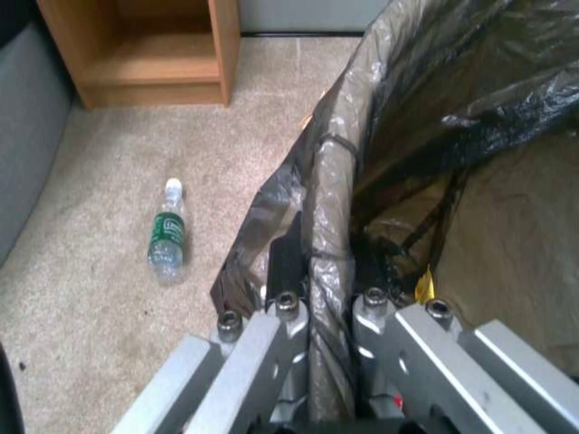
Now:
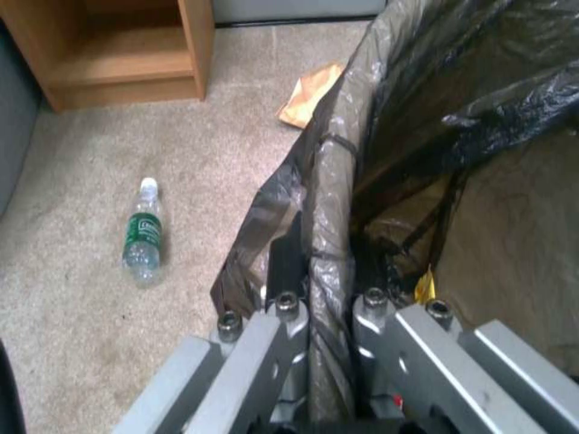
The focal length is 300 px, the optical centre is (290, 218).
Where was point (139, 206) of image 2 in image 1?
[163, 205]
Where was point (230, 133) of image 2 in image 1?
[253, 140]
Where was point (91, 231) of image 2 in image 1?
[117, 227]
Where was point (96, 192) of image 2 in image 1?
[122, 189]
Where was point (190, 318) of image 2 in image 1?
[211, 319]
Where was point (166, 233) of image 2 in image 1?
[189, 234]
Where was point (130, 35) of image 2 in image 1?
[160, 39]
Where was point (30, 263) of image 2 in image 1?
[59, 252]
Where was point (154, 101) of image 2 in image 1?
[180, 104]
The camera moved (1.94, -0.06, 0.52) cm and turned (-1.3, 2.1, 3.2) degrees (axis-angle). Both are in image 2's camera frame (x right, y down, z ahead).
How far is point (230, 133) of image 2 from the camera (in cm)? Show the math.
In image 1: (253, 140)
Lens distortion: small, but non-square pixels can throw off triangulation
Depth by eye ≈ 71.6 cm
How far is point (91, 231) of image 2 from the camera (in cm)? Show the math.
In image 1: (117, 227)
Lens distortion: small
Corrected for the turn = (117, 227) rotated by (1.3, -2.1, -3.2) degrees = (103, 230)
Disparity in x = 103 - 91 = 12 px
Pixels from centre = 103 - 290 = -187 px
Depth = (focal length * move right - pixels from centre * move ahead) / disparity = (300 * 1.94 - (-187) * 0.52) / 12 = (582 - (-97.24)) / 12 = 679.24 / 12 = 56.6 cm
